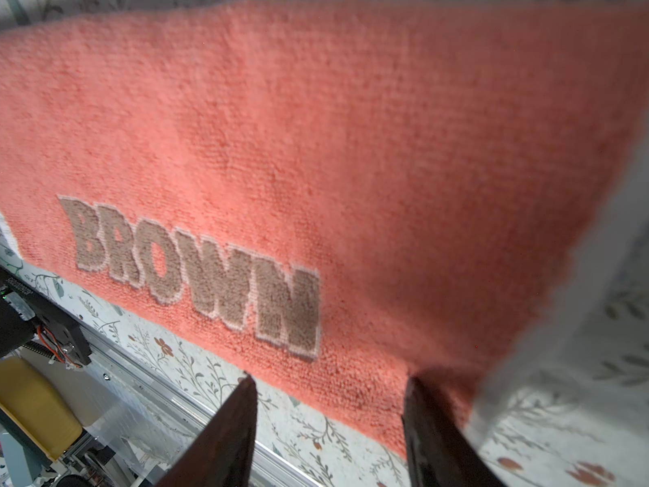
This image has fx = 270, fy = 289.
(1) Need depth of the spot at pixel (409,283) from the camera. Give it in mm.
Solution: 75 mm.
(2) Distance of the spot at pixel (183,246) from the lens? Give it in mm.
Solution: 111 mm.
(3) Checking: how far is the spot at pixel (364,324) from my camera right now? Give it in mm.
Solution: 89 mm.
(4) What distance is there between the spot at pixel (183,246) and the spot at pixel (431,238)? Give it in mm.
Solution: 94 mm.
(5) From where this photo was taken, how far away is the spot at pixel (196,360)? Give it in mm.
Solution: 201 mm.
